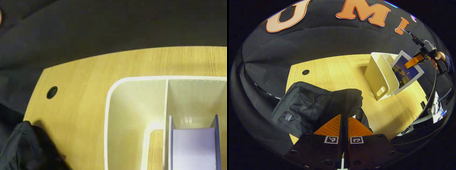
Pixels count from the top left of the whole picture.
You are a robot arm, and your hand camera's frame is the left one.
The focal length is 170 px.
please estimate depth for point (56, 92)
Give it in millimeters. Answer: 610 millimeters.
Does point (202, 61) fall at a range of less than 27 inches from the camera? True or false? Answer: True.
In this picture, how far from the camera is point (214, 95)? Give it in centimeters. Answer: 20.8 centimeters.
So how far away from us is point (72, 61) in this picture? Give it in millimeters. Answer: 672 millimeters.
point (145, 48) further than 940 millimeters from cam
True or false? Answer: False.
